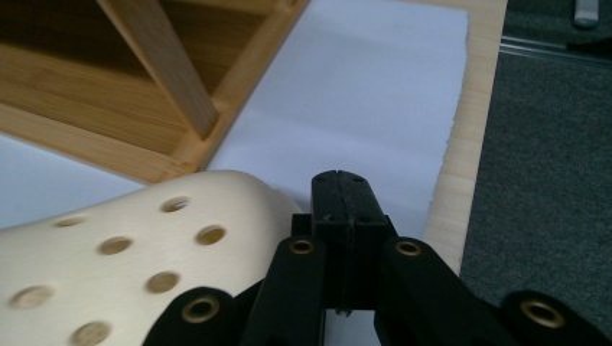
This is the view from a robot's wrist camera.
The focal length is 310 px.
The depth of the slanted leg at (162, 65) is 0.15 m.
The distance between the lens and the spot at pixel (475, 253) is 0.82 m.
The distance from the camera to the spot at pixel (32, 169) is 0.21 m.
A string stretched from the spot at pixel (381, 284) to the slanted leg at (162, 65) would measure 0.14 m.
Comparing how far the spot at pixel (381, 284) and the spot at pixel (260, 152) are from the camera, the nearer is the spot at pixel (381, 284).
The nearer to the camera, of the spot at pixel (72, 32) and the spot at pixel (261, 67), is the spot at pixel (261, 67).
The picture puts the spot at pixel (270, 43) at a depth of 0.23 m.
